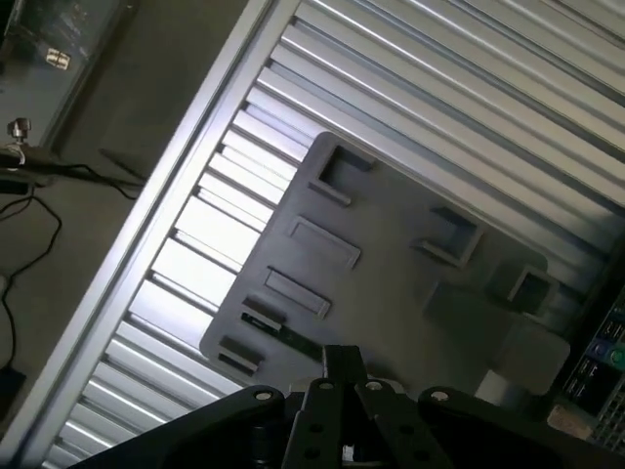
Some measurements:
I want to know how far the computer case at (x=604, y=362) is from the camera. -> approximately 28.0 cm
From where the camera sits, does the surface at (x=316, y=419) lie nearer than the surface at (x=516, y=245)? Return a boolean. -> true
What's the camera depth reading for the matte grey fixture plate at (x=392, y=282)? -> approximately 30.9 cm
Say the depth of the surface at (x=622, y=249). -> approximately 30.5 cm
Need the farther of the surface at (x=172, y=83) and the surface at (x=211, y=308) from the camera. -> the surface at (x=172, y=83)
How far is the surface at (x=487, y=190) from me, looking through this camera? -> approximately 31.6 cm
